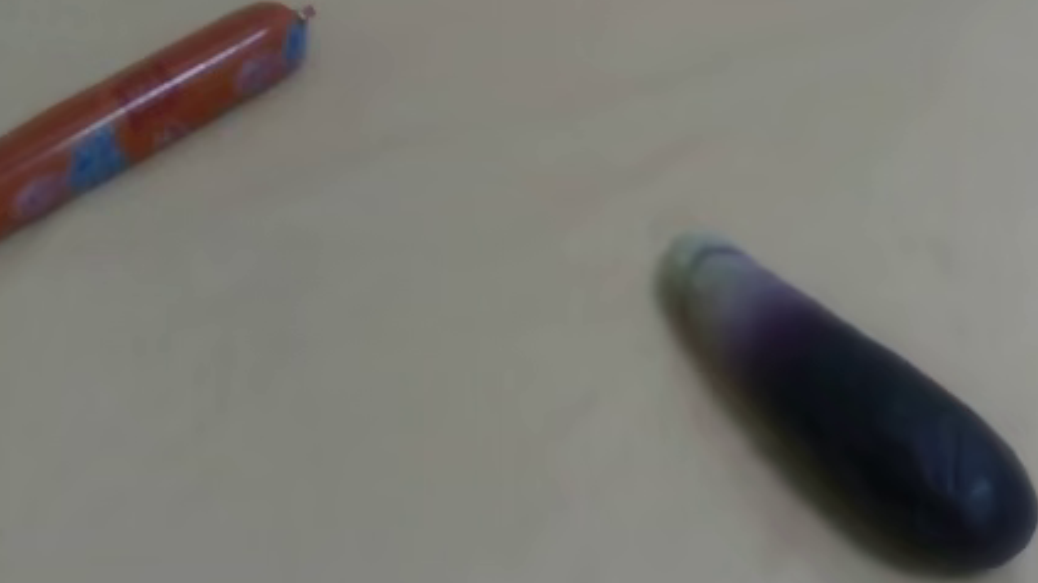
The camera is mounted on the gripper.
How wide should I open the fingers to get around the eggplant? I need it in cm. 4.5 cm
what depth is the eggplant at
I need it in cm. 42.2 cm
What's the z-distance of the sausage from the camera? I need it in cm. 52.7 cm
